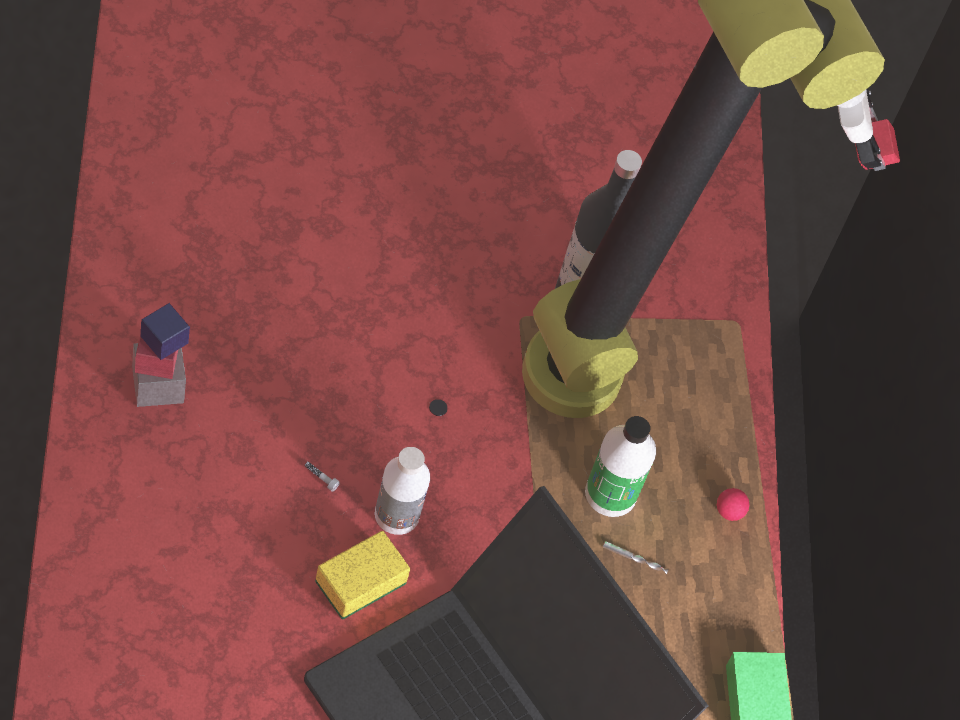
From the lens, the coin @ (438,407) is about 3.18 metres away.
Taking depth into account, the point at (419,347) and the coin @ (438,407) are 0.09 metres apart.
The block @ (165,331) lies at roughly 3.02 metres from the camera.
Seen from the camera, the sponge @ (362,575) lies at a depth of 3.01 metres.
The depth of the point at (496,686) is 2.99 metres.
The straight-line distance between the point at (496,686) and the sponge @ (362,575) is 0.20 metres.
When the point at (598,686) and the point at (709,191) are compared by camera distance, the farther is the point at (709,191).
